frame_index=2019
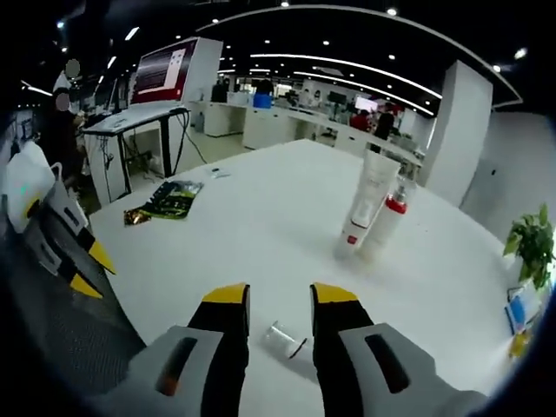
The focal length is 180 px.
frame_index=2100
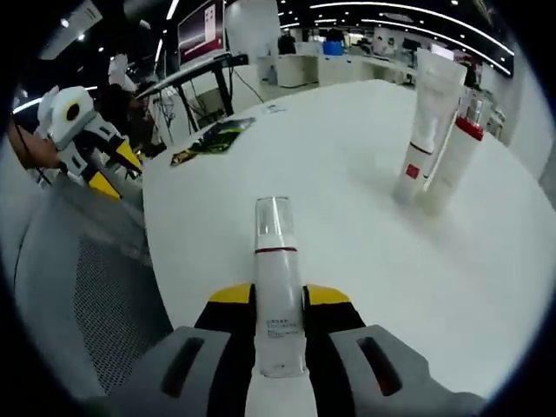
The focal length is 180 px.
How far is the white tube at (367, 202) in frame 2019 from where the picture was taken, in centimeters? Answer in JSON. {"estimate_cm": 26.7}
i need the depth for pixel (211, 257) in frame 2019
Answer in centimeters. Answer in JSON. {"estimate_cm": 26.0}
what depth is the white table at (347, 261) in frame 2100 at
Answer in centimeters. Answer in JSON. {"estimate_cm": 16.3}
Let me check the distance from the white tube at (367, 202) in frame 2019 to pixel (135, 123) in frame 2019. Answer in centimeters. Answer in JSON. {"estimate_cm": 51.7}
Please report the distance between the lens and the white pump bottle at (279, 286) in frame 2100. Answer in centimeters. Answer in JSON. {"estimate_cm": 9.9}
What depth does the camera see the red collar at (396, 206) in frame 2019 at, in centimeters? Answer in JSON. {"estimate_cm": 24.1}
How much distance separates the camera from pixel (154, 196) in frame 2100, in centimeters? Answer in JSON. {"estimate_cm": 27.4}
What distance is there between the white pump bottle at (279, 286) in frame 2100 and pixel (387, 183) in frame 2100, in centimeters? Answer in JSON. {"estimate_cm": 20.8}
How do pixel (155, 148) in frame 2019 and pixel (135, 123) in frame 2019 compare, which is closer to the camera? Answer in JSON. {"estimate": "pixel (135, 123) in frame 2019"}
